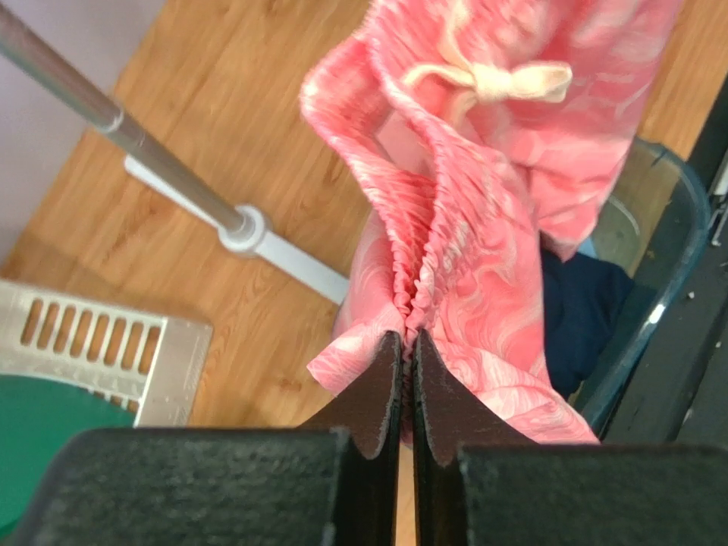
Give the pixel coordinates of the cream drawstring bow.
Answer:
(503, 80)

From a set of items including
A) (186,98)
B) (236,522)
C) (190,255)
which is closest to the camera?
(236,522)

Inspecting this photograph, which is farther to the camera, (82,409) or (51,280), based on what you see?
(51,280)

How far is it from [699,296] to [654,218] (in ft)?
0.31

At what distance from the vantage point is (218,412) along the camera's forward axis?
1.892 ft

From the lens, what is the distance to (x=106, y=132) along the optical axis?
1.212 ft

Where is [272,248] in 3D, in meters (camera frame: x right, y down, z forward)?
(-0.103, -0.028, 0.580)

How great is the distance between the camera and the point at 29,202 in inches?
26.69

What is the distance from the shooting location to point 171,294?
0.62 meters

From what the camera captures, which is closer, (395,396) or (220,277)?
(395,396)

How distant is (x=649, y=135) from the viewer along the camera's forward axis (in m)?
0.53

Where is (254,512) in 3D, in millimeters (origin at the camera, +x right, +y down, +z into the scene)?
(-7, 15, 31)

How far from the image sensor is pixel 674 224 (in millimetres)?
445

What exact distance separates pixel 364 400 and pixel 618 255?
503 millimetres

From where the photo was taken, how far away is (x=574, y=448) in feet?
0.10

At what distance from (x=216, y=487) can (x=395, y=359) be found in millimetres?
85

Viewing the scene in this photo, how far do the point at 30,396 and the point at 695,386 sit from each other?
2.218ft

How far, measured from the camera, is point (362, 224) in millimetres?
583
